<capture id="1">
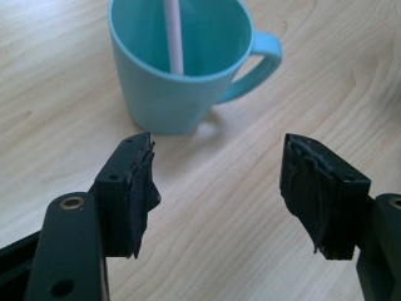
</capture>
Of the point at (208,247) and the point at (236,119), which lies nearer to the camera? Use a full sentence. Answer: Measured from the camera, the closer of the point at (208,247) and the point at (236,119) is the point at (208,247).
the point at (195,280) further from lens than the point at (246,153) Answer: No.
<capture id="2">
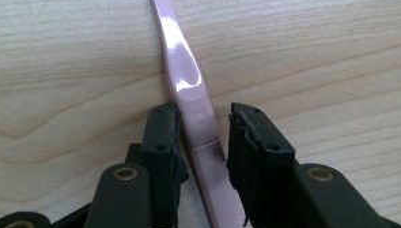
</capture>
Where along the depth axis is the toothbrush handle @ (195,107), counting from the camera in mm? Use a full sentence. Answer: Relative to the camera, the toothbrush handle @ (195,107) sits at a depth of 95 millimetres.
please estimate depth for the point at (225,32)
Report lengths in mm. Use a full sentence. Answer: Along the camera's viewing axis, the point at (225,32) is 108 millimetres out.
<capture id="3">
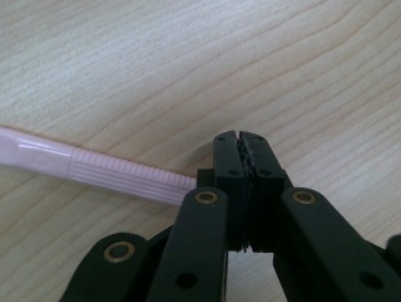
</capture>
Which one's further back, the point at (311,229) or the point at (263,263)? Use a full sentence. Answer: Of the point at (311,229) and the point at (263,263), the camera is farther from the point at (263,263).
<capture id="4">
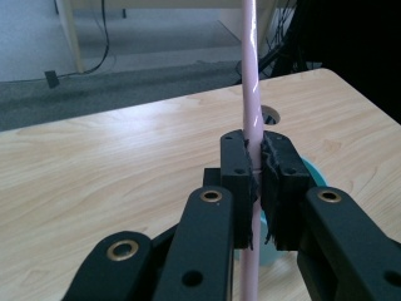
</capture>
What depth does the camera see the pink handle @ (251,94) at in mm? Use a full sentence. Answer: Measured from the camera, the pink handle @ (251,94) is 101 millimetres away.
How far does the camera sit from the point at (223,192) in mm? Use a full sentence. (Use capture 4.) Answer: As far as I can tell, the point at (223,192) is 74 millimetres from the camera.
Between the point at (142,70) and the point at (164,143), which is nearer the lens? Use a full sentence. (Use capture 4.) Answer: Of the point at (164,143) and the point at (142,70), the shallower in depth is the point at (164,143).
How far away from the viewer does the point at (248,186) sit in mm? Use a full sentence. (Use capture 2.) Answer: The camera is separated from the point at (248,186) by 81 millimetres.
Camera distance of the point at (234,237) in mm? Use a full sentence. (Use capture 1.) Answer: Seen from the camera, the point at (234,237) lies at a depth of 222 millimetres.
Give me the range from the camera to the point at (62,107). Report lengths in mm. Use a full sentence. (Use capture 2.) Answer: Relative to the camera, the point at (62,107) sits at a depth of 99 millimetres.
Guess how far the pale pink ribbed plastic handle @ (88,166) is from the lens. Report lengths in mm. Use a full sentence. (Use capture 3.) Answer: The distance from the camera to the pale pink ribbed plastic handle @ (88,166) is 103 millimetres.
